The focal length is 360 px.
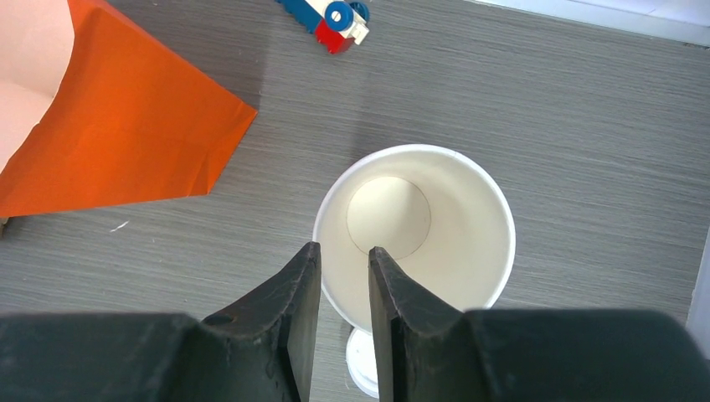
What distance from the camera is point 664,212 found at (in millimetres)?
418

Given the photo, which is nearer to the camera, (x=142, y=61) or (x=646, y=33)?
(x=142, y=61)

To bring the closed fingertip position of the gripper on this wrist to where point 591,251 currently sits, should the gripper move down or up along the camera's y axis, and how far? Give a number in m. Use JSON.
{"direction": "down", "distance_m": 0.036}

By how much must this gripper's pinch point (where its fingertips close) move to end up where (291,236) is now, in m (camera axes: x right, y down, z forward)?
(-0.064, 0.018, 0.268)

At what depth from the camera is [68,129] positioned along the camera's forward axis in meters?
0.175

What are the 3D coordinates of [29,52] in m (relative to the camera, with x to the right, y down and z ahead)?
(-0.129, -0.062, 0.145)

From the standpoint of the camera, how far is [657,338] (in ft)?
0.107

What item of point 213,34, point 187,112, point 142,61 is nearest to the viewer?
point 142,61

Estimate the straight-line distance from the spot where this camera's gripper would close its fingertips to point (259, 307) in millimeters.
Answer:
72

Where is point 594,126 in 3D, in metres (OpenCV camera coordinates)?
(0.282, -0.091, 0.413)

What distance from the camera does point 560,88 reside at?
0.411 metres

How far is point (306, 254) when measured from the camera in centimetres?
12.6

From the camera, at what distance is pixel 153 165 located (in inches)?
10.64

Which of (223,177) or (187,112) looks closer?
(187,112)

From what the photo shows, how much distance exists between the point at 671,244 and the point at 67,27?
1.885 ft

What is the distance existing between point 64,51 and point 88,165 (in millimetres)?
76

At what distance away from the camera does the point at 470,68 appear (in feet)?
1.343

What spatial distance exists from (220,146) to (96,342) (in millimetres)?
366

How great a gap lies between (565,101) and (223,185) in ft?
1.325

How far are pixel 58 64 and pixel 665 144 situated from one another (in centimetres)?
55.4

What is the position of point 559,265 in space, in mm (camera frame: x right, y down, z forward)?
(244, 71, 421)

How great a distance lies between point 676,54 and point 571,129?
0.480 feet

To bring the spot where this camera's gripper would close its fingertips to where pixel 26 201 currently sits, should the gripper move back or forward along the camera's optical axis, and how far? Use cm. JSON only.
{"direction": "forward", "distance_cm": 2.7}

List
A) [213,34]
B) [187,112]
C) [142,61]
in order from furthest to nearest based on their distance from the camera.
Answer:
1. [213,34]
2. [187,112]
3. [142,61]

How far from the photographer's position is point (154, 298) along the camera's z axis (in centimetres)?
41.9

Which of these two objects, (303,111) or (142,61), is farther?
(303,111)

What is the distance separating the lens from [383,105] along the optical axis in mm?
411
